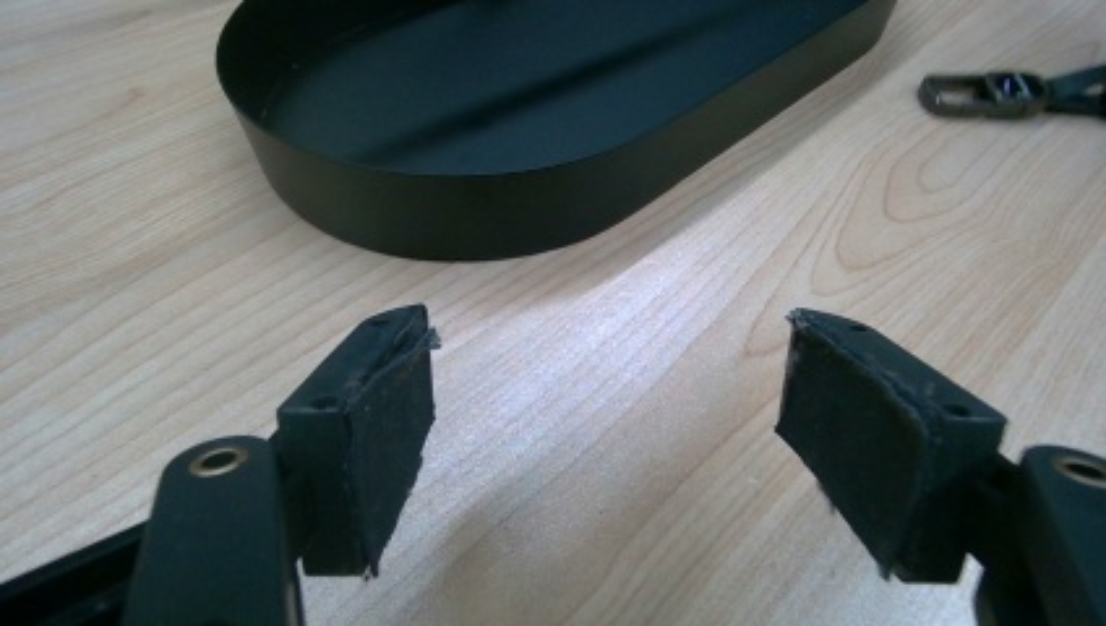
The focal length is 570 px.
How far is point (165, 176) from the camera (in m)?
0.177
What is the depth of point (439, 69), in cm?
21.6
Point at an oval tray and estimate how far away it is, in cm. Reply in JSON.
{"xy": [523, 196], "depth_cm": 14.4}
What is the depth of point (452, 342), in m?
0.142
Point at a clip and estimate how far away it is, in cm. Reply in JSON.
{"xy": [979, 92], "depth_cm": 21.1}
